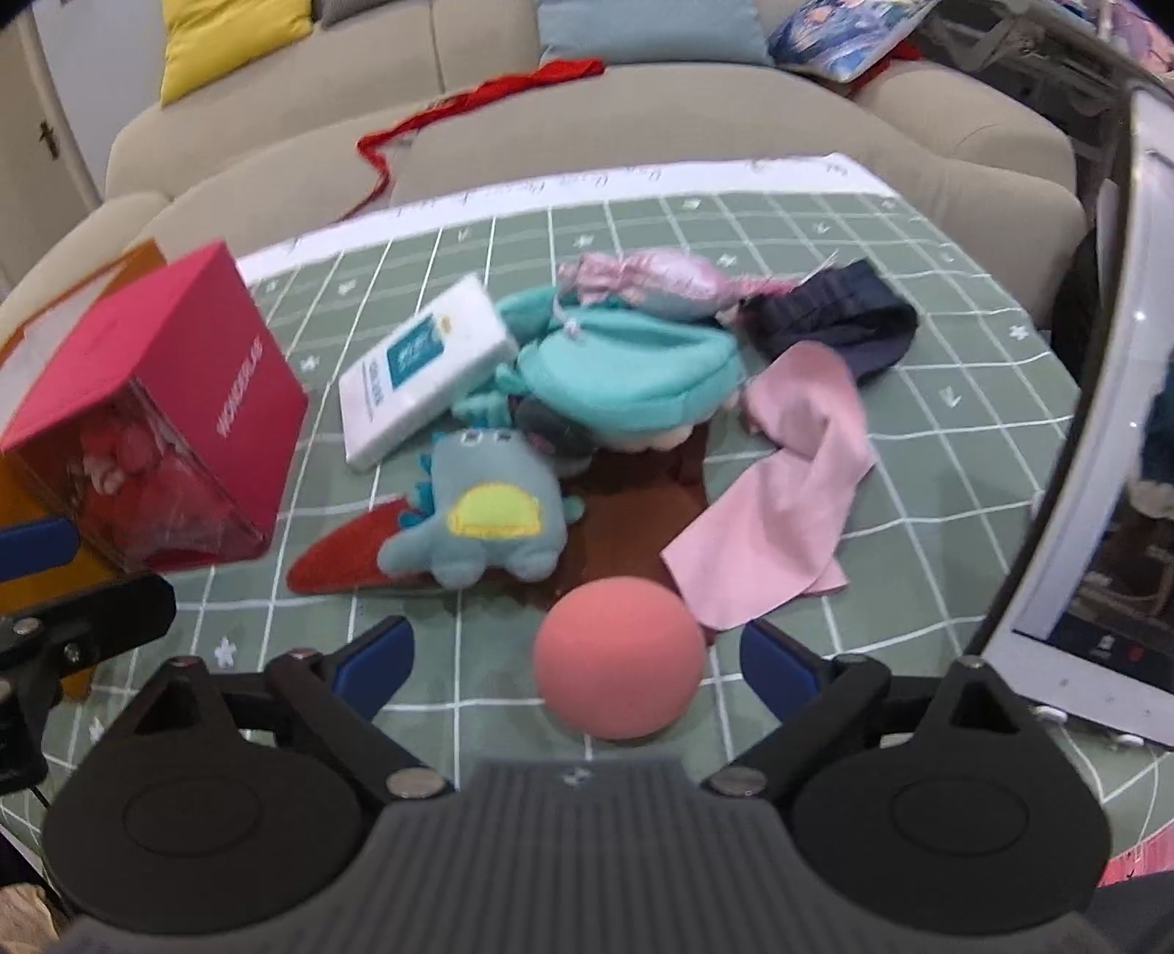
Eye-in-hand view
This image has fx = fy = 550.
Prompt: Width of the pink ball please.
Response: Around 5.1 cm.

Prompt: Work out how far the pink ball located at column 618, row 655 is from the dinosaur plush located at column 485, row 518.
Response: Around 6.7 cm.

